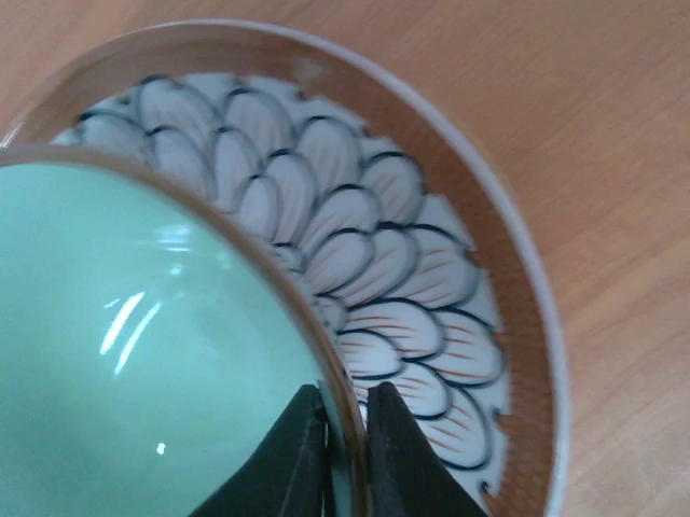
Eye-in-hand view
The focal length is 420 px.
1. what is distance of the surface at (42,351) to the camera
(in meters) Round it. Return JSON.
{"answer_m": 0.13}
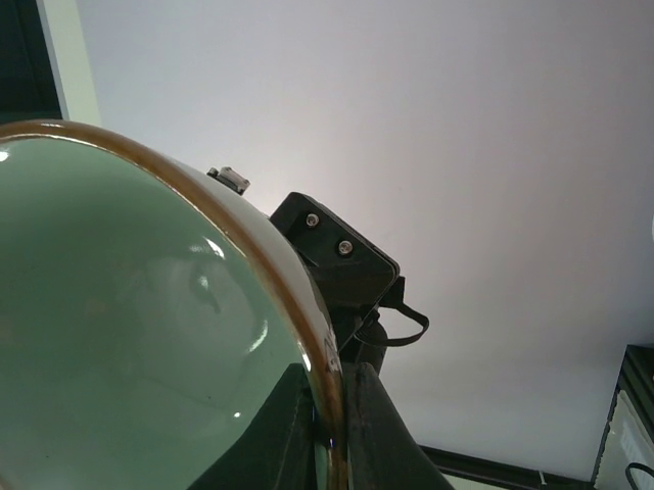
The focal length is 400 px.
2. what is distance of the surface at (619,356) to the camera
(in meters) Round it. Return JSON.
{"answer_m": 0.60}
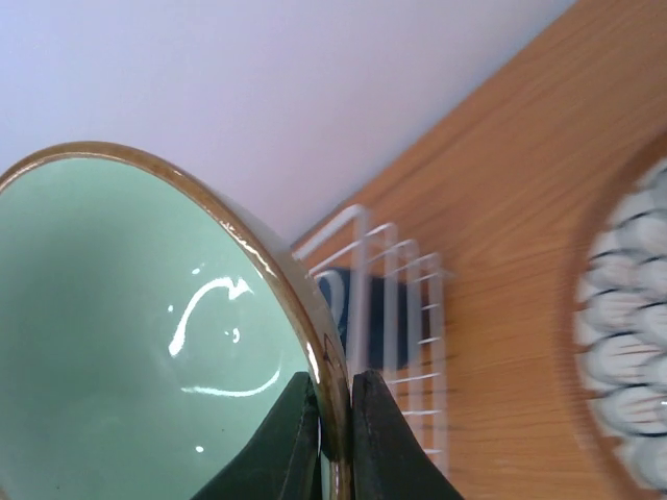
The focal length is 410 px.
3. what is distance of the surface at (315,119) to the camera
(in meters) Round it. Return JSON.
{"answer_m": 0.50}
